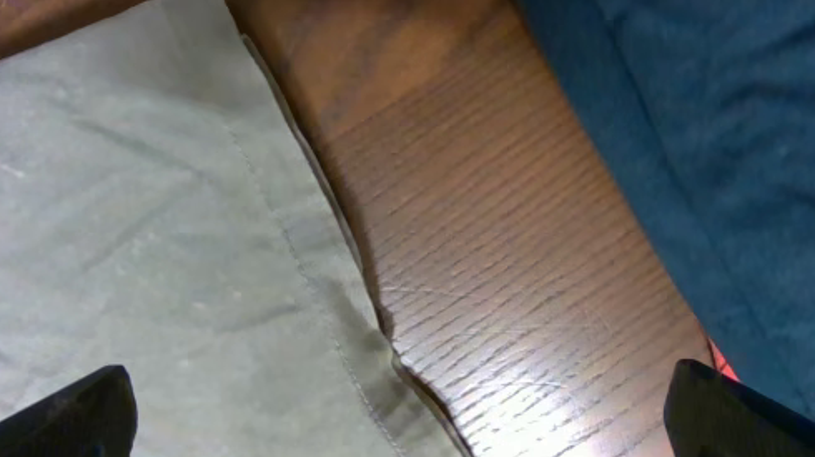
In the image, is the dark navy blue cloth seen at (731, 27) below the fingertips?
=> no
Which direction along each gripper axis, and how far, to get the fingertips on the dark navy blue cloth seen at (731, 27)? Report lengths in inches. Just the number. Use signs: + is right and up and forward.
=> (4, 2, 4)
